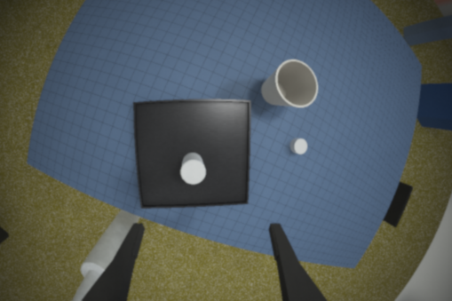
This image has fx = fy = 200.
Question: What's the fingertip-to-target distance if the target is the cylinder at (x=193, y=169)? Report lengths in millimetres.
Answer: Roughly 174 mm.

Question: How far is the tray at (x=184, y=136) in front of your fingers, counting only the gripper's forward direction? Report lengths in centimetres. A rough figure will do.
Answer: Roughly 26 cm.

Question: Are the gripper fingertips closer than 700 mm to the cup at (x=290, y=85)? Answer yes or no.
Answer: Yes.

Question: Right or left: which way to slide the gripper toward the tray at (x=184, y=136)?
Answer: Left.

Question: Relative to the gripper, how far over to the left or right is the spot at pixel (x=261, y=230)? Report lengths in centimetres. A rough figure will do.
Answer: 12 cm to the right.

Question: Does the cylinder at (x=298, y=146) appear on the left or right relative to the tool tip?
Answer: Right.

